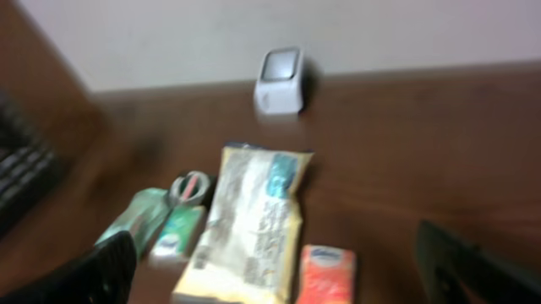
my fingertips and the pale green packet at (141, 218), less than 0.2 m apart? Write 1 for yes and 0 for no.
0
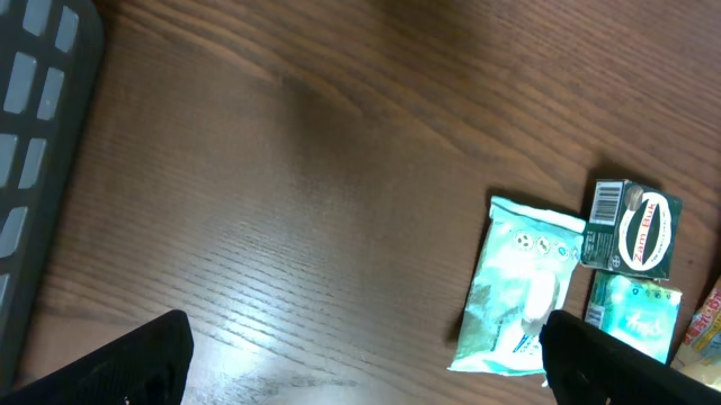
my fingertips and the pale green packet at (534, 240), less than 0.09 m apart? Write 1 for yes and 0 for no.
0
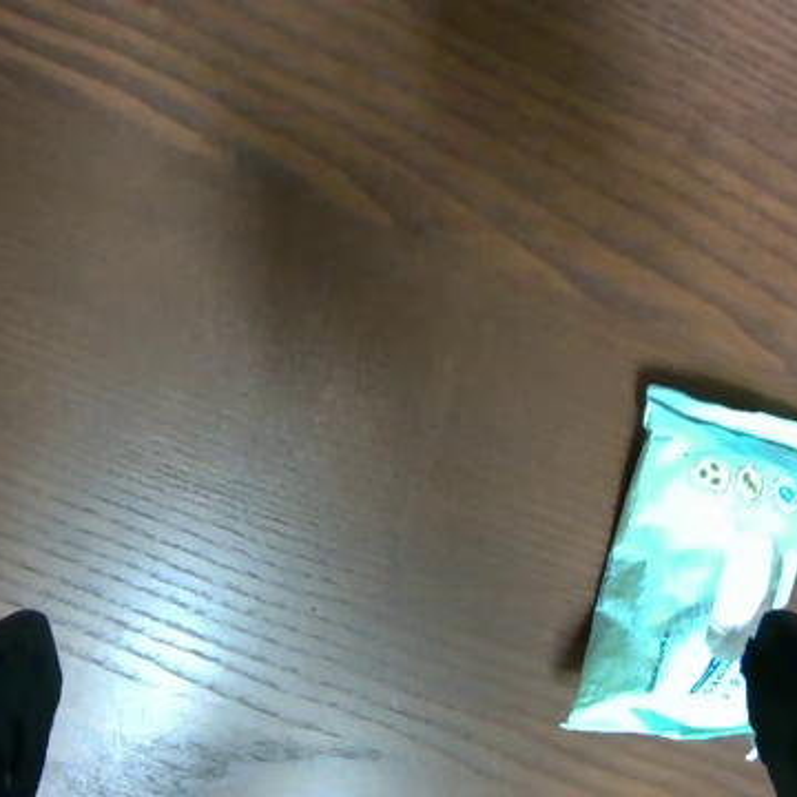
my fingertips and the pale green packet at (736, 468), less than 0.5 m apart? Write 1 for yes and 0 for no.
1
